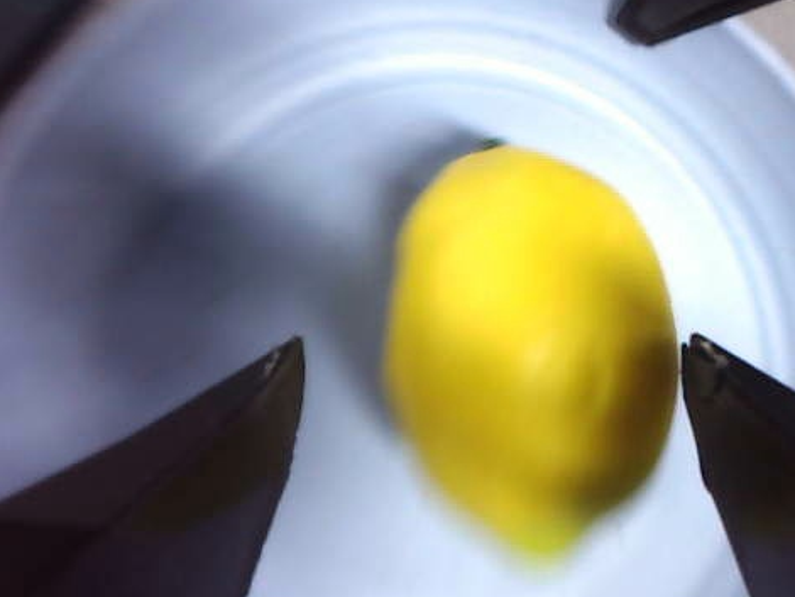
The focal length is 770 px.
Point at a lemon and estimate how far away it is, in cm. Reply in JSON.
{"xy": [535, 362], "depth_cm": 13.3}
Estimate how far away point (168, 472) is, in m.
0.086
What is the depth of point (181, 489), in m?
0.089
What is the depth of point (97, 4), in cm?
25.1
